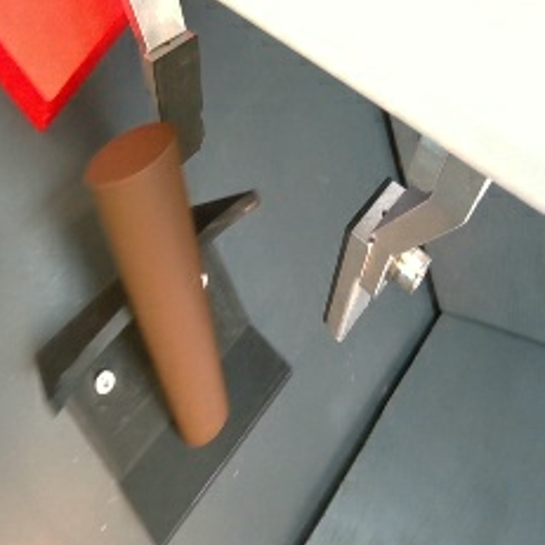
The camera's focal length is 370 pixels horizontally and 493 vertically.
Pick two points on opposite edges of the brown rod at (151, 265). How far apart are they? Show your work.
True span ≈ 14.6 cm
Edges: (126, 134), (186, 442)
Span in the image = √((186 - 126)² + (442 - 134)²) = 314 px
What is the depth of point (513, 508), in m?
0.326
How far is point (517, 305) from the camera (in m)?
0.382
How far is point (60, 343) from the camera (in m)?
0.190
